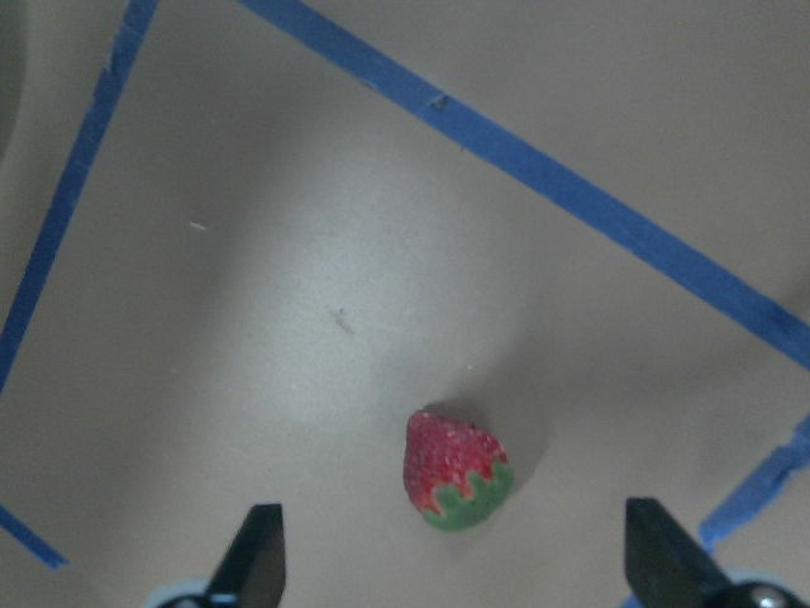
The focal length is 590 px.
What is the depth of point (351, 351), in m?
0.190
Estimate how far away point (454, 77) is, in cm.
16.6
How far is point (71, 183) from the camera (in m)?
0.206
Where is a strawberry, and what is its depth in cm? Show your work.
Pixel: (460, 475)
Endpoints: (438, 527), (468, 423)
Size in the image = sqrt((468 - 438)^2 + (527 - 423)^2) = 108 px
Real size: about 3.0 cm
Distance = focal length * real size / size in the image = 590 * 3.0 / 108 = 16.4 cm
